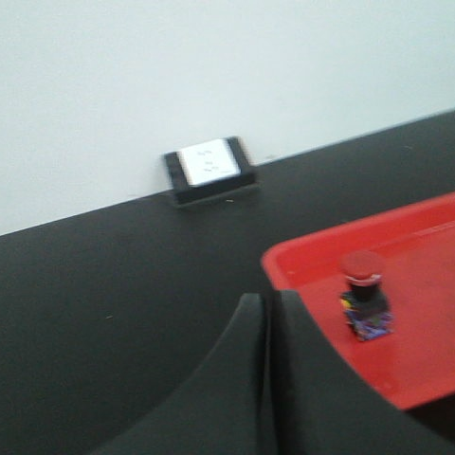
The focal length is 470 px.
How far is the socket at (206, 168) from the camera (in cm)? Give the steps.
Actual size ≈ 14.2 cm
Endpoints: (170, 179), (247, 157)
Apparent size = sqrt((247 - 170)^2 + (179 - 157)^2) = 80 px
Depth = focal length * actual size / apparent size = 470 * 14.2 / 80 = 83.4 cm
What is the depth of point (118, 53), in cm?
77.8
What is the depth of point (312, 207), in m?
0.718
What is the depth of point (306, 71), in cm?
88.8
